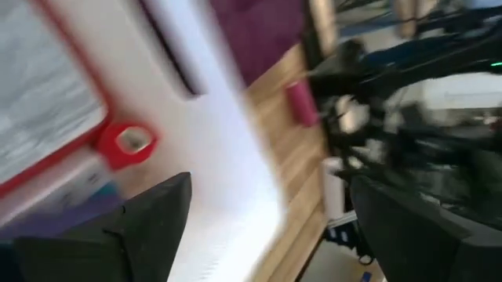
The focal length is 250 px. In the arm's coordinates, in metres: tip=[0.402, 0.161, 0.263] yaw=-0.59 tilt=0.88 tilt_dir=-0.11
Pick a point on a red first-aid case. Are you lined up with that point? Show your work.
Red first-aid case: pixel (56, 106)
Where the gripper would land if it went straight down: (122, 166)
Error right in the picture ≈ -0.049 m
Error up in the picture ≈ 0.049 m
Picture right, in the arm's axes = (cos(yaw), sin(yaw)) = (cos(-0.59), sin(-0.59)) = (0.831, -0.556)
Picture up, in the arm's axes = (-sin(yaw), cos(yaw)) = (0.556, 0.831)
Move = error right × picture right + error up × picture up = -0.049 × (0.831, -0.556) + 0.049 × (0.556, 0.831) = (-0.013, 0.068) m
Goal = tip + move = (0.402, 0.161) + (-0.013, 0.068) = (0.389, 0.229) m
Distance to move = √((-0.013)² + 0.068²) = 0.069 m
Lined up (within 0.02 m)? 0.069 ≥ 0.02, so no
